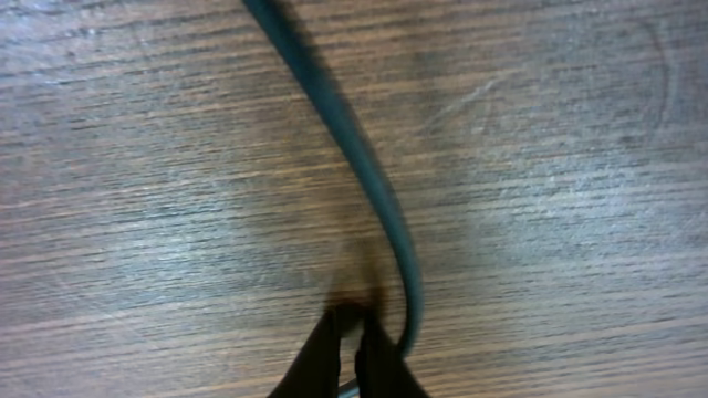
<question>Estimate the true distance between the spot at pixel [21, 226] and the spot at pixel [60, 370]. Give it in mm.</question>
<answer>50 millimetres.</answer>
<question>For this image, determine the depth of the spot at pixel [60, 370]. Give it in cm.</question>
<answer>10 centimetres.</answer>
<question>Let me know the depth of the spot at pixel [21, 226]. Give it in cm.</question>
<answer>7 centimetres.</answer>
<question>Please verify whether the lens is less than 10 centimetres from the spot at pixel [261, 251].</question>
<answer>Yes.</answer>
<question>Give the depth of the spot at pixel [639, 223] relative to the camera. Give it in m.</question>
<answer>0.08 metres.</answer>
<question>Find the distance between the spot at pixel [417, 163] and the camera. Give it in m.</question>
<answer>0.07 metres.</answer>
